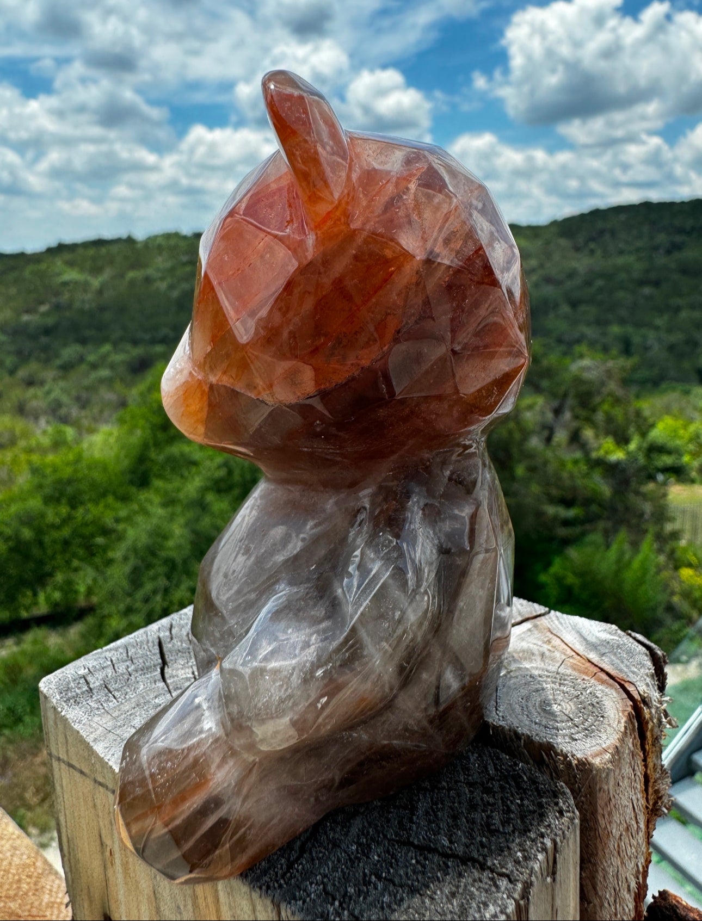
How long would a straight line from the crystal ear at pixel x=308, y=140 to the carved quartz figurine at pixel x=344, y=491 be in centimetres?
8.2
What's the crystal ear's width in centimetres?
1.3
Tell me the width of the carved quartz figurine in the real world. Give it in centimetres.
7.9
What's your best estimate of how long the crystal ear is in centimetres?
3.0
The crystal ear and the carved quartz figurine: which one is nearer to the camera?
crystal ear
